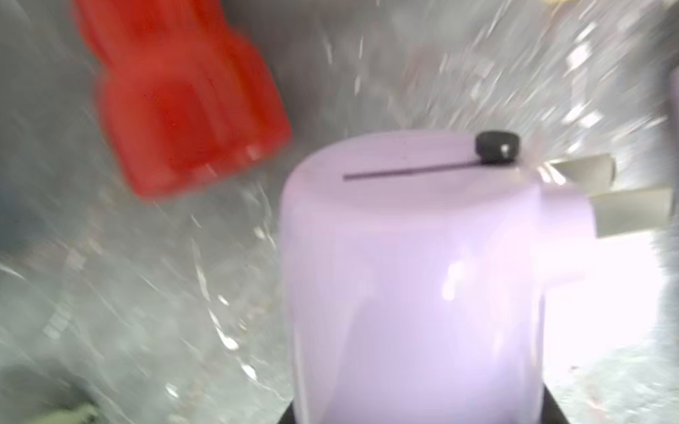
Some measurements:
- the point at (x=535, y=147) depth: 137 millimeters.
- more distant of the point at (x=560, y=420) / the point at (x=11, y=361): The point at (x=11, y=361).
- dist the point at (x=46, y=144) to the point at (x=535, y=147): 165 millimeters.
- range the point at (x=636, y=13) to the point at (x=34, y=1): 194 millimeters.
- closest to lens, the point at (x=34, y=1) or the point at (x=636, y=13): The point at (x=636, y=13).
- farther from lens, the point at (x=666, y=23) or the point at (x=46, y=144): The point at (x=46, y=144).
